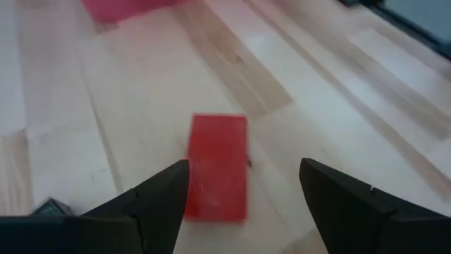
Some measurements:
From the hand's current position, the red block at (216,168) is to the left.
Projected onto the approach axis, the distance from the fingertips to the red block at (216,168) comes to 0.6 inches.
